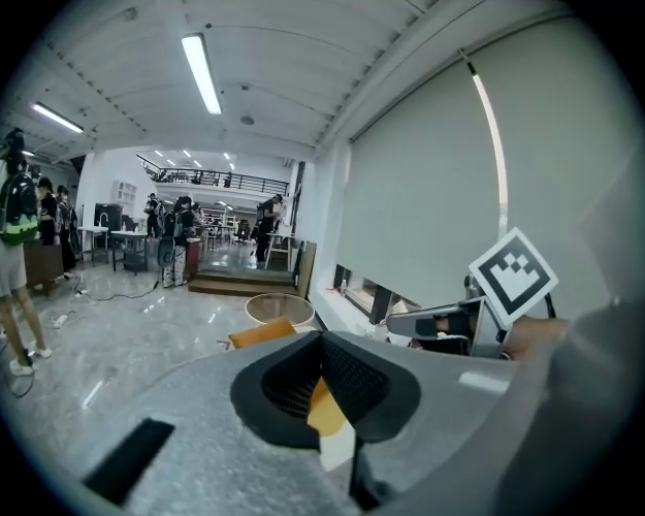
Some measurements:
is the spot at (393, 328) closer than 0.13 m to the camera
Nope

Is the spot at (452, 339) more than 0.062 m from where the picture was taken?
Yep

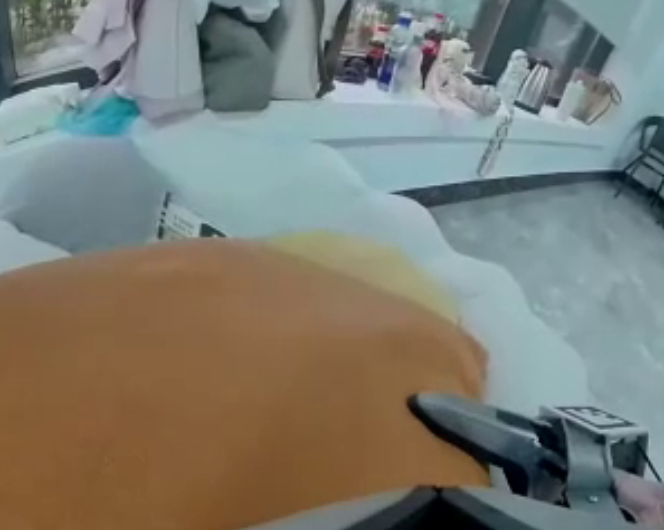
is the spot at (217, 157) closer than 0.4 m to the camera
Nope

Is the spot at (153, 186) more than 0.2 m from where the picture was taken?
Yep

